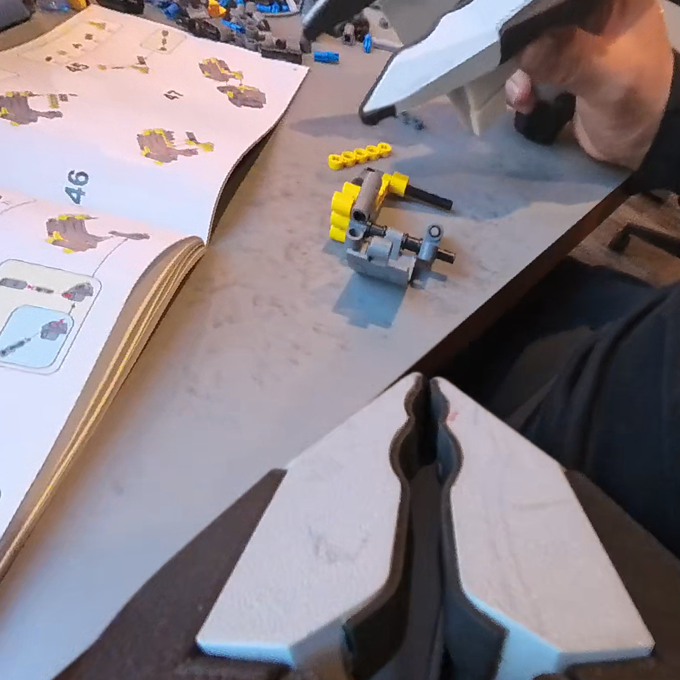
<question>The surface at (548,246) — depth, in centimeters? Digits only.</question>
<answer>24.9</answer>
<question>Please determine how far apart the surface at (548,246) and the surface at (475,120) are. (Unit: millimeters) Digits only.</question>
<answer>72</answer>
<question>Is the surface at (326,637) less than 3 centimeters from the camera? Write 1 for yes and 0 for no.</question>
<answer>0</answer>
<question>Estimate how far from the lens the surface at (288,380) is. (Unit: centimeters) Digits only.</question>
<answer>17.8</answer>
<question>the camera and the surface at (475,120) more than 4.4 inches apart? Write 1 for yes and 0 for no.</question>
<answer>1</answer>
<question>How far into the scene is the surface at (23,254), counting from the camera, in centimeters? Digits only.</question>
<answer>17.6</answer>
